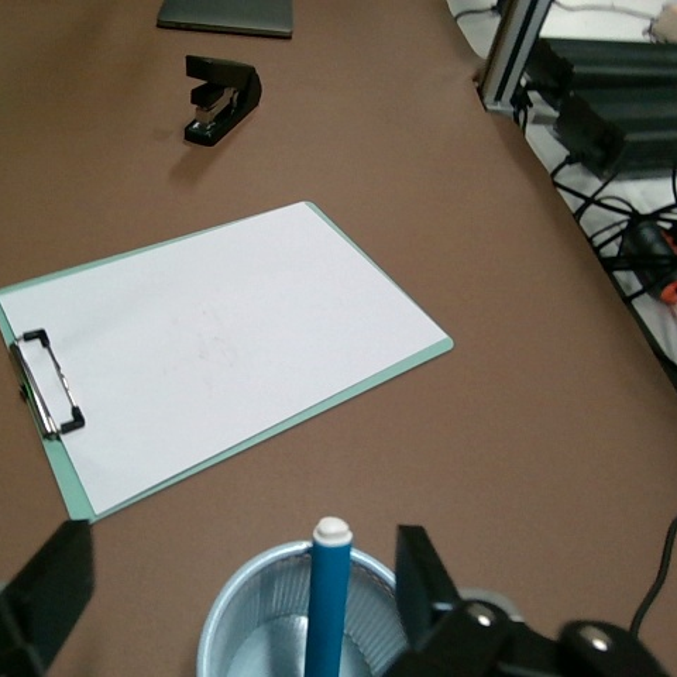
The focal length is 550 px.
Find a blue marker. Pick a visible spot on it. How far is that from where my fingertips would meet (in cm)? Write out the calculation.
Where the fingertips would meet: at (249, 539), depth ≈ 16.4 cm
Blue marker: at (323, 608), depth ≈ 19.2 cm
Forward = object depth - fingertip depth = 19.2 - 16.4 = 2.8 cm
Right of the fingertips ≈ 2.4 cm
Down from the fingertips ≈ 3.5 cm
Total distance = √(forward² + right² + down²) = √(2.8² + 2.4² + 3.5²) = 5.1 cm
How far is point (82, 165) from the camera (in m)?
0.568
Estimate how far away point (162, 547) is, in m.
0.315
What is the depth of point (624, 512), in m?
0.356
